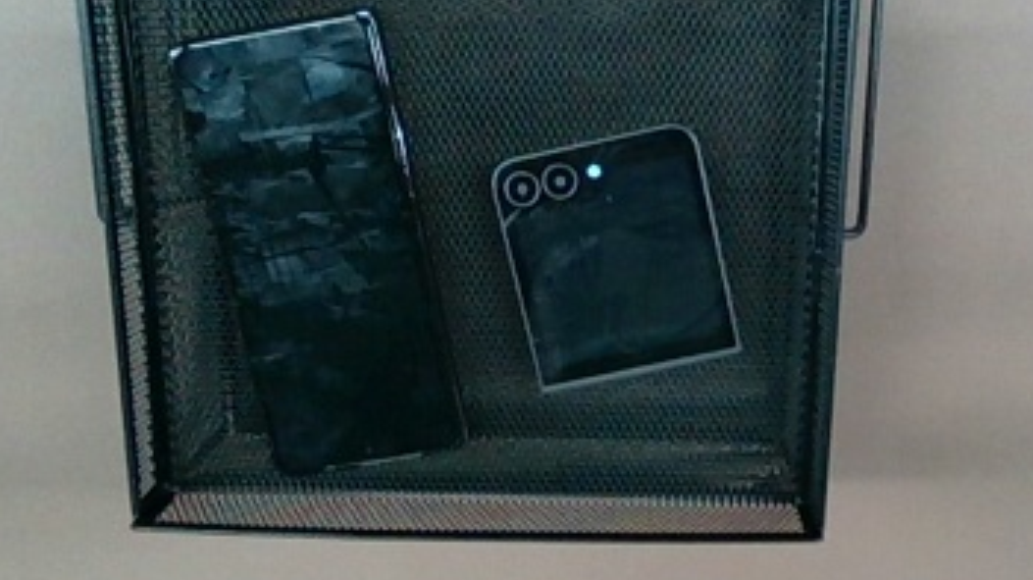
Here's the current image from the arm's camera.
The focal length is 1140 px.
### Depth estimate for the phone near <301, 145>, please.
I'd say 38.7 centimeters.

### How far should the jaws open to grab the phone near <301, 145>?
Maybe 6.8 centimeters.

